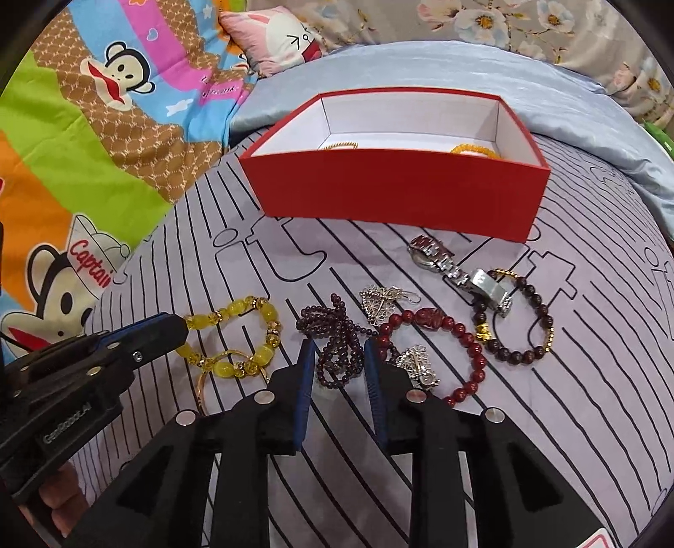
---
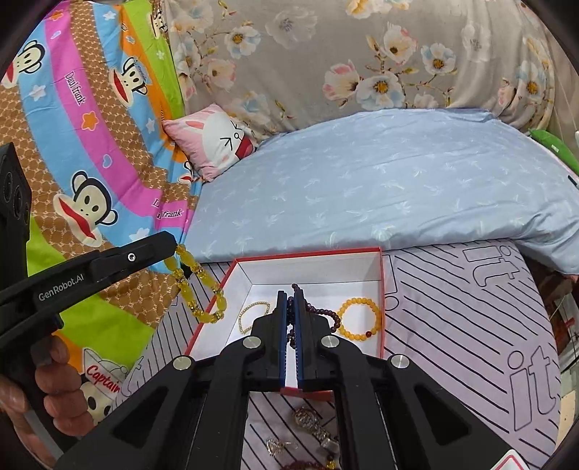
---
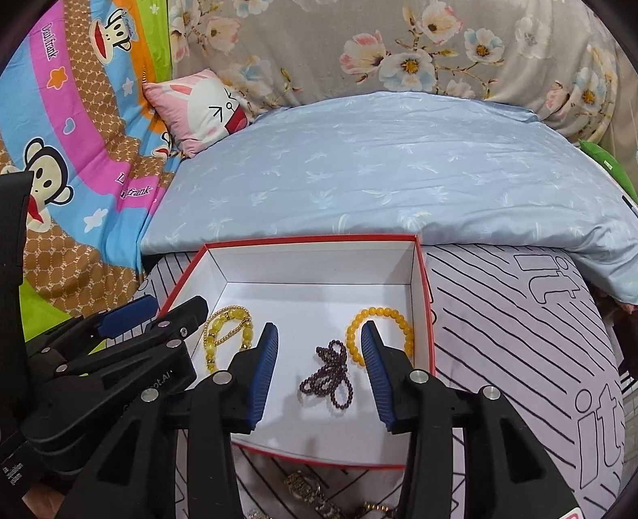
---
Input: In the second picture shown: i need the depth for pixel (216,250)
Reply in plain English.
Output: It's about 45.6 centimeters away.
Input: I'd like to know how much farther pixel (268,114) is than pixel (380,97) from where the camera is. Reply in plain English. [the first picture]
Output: Depth difference is 10.8 centimeters.
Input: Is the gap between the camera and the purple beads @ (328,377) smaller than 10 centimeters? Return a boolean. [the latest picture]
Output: False
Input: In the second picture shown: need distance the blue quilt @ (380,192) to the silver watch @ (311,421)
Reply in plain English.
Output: Close to 41.4 centimeters.
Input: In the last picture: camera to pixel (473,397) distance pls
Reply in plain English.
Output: Pixel (473,397) sits about 6.6 centimeters away.
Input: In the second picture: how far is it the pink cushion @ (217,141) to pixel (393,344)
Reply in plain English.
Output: That's roughly 95.0 centimeters.
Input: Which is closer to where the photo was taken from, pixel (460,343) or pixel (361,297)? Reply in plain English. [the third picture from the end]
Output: It looks like pixel (460,343) is nearer.
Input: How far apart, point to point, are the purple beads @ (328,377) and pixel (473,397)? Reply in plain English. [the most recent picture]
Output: About 14.6 centimeters apart.
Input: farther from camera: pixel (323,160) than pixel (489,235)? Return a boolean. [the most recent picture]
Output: True
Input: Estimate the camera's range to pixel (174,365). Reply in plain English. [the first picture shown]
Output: Somewhere near 16.5 centimeters.
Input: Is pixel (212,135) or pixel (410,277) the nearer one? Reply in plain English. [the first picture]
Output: Should be pixel (410,277).
